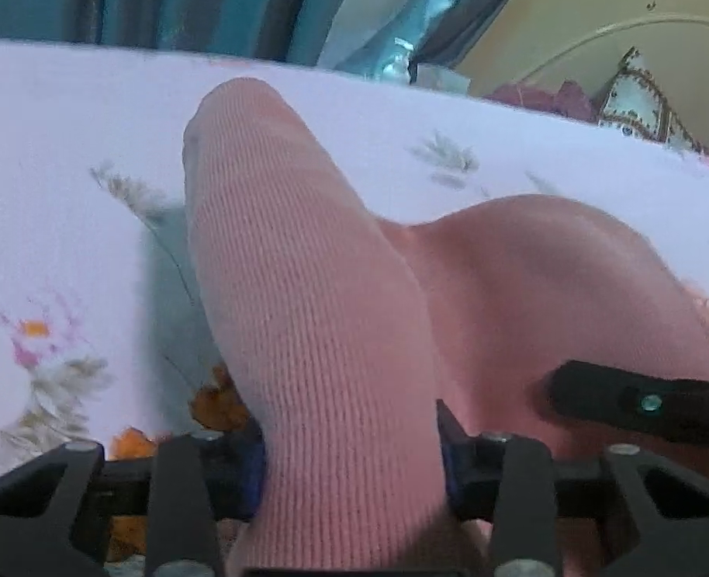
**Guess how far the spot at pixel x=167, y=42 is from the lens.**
around 110.1 centimetres

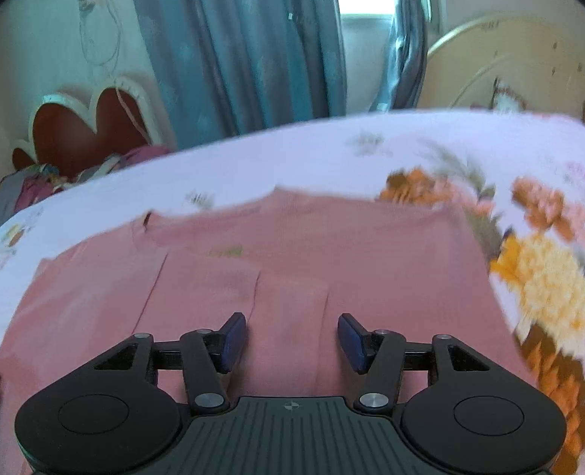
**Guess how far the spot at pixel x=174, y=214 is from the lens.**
around 31.0 centimetres

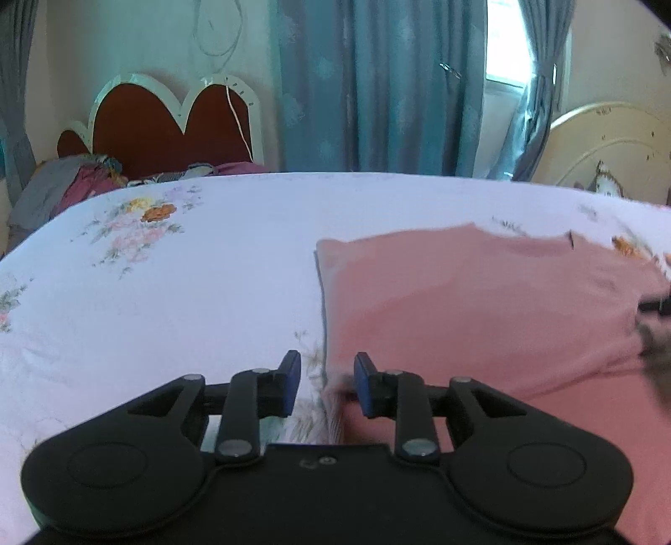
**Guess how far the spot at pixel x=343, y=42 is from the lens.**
around 93.8 centimetres

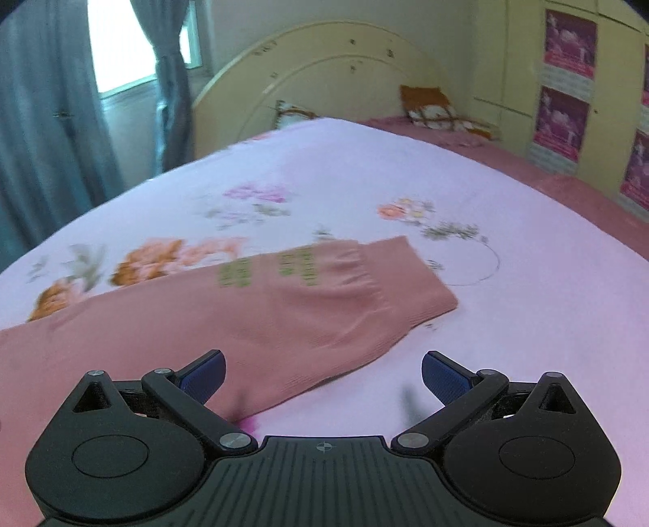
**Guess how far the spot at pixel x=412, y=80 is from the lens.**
around 143.6 centimetres

